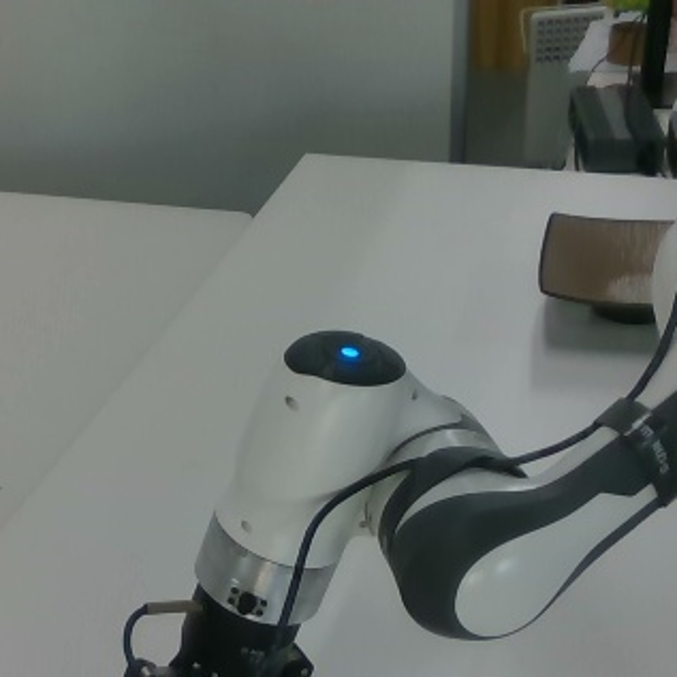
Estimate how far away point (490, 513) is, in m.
0.723
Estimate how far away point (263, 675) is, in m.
0.856
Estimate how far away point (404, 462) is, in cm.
78.6
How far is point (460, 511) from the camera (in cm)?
73.4
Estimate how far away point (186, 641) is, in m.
0.861
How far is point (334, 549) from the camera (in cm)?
80.5
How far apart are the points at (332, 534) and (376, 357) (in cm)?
11.3
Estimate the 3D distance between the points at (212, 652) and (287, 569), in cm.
8.8
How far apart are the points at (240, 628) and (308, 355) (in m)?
0.185
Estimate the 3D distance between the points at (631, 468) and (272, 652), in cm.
25.6
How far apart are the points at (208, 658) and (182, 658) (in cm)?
2.5
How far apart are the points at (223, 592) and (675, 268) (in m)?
0.334
